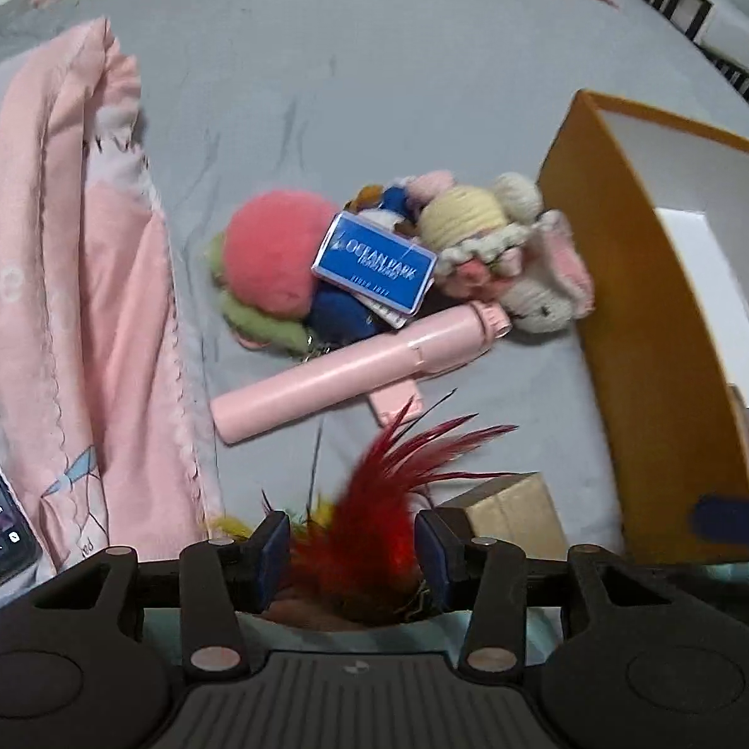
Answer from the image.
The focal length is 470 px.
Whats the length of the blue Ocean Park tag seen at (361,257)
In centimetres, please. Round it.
6 centimetres
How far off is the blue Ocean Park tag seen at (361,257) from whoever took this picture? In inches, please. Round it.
9 inches
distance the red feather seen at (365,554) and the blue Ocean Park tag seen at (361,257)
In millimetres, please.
148 millimetres
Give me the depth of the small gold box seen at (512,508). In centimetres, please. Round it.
21 centimetres
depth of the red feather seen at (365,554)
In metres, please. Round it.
0.21 metres
